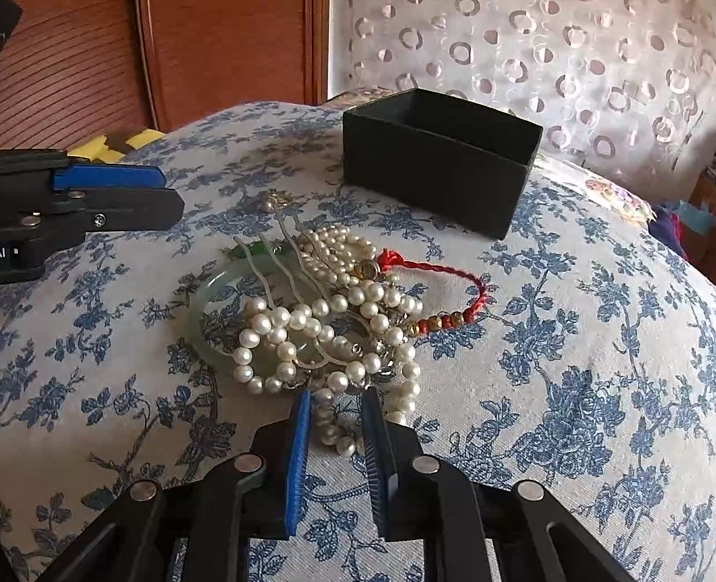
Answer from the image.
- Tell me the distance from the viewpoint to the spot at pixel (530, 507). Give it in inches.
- Approximately 2.1in.
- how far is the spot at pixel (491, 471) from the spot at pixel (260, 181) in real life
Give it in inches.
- Approximately 9.7in.
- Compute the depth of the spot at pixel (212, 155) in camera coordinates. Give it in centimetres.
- Approximately 29.6cm.
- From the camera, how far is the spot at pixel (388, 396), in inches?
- Approximately 5.1in.
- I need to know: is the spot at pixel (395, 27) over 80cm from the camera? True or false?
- True.
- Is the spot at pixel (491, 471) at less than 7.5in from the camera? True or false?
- True.
